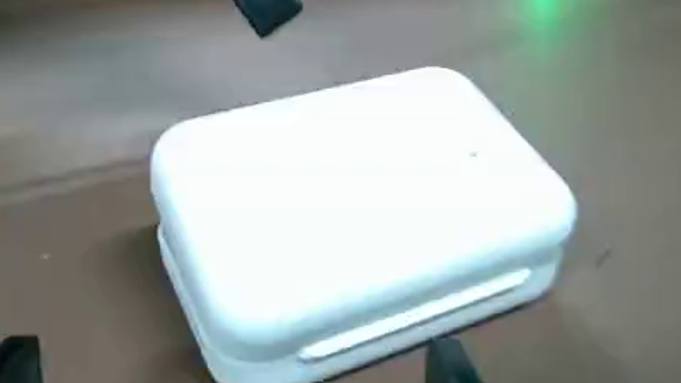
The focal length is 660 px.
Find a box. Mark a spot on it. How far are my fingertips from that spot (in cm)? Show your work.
Where the fingertips would meet: at (237, 346), depth: about 15.6 cm
Box: at (349, 223), depth: about 16.7 cm
Forward = object depth - fingertip depth = 16.7 - 15.6 = 1.1 cm
Right of the fingertips: about 2.8 cm
Down from the fingertips: about -2.7 cm
Straight-line distance = sqrt(forward^2 + right^2 + down^2) = sqrt(1.1^2 + 2.8^2 + (-2.7)^2) = 4.0 cm
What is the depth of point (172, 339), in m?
0.19
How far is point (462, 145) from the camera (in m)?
0.19
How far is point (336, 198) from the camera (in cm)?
17.2
